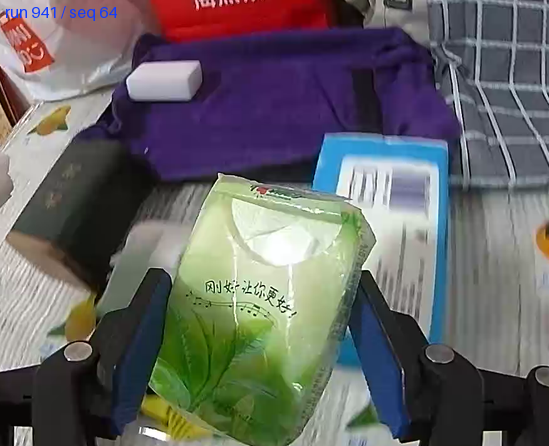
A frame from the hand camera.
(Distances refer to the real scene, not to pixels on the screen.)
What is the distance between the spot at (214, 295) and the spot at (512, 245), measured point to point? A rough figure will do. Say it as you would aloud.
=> two hundred thirty-five millimetres
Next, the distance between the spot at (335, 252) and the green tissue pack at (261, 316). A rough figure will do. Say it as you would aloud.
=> twenty-seven millimetres
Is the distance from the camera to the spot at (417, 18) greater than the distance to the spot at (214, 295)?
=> yes
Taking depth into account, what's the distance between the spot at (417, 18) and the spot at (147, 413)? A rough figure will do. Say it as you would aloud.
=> four hundred forty millimetres
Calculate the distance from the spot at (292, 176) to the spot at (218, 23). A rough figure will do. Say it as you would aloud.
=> two hundred sixty-two millimetres
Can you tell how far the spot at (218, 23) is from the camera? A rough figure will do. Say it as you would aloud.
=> four hundred thirty-six millimetres
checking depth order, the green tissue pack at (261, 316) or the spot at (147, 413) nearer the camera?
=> the green tissue pack at (261, 316)
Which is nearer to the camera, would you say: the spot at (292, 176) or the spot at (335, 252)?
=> the spot at (335, 252)
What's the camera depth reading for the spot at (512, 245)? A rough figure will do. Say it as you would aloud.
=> two hundred forty-five millimetres
